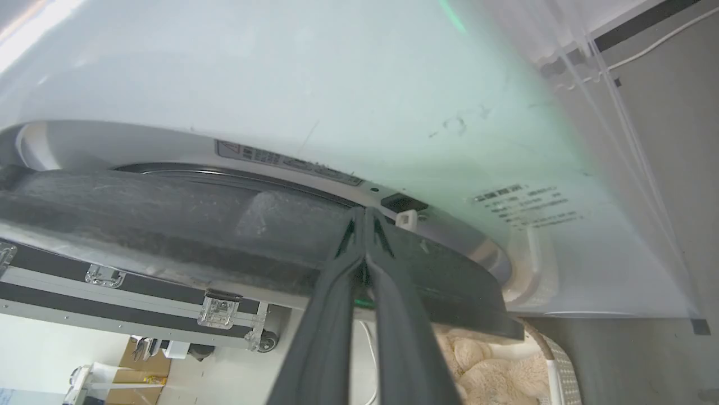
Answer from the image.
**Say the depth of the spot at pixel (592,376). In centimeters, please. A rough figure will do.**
41

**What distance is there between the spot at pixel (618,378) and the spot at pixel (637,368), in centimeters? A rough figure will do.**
3

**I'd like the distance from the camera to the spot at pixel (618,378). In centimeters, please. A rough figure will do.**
38

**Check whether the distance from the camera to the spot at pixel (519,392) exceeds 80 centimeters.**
No.

